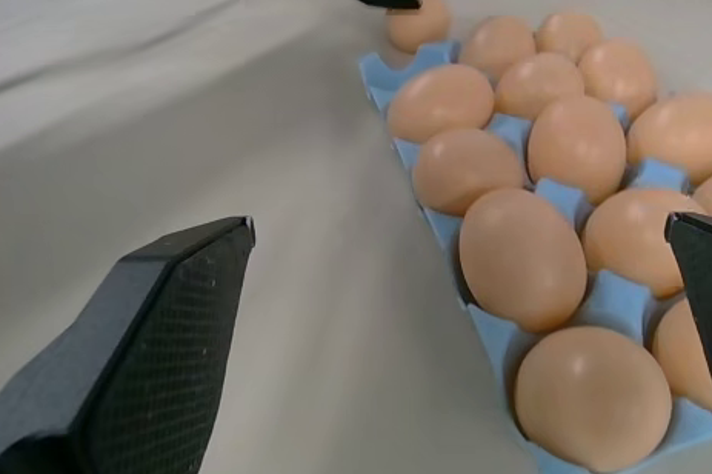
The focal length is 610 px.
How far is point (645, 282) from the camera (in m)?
0.214
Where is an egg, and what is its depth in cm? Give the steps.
Position in the image: (592, 402)
Endpoints: (522, 362), (665, 433)
Size in the image = √((665 - 522)² + (433 - 362)²) = 160 px
True size ≈ 4.5 cm
Distance from the camera = focal length × true size / size in the image = 610 × 4.5 / 160 = 17.2 cm
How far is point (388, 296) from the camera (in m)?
0.244
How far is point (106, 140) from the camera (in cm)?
32.1
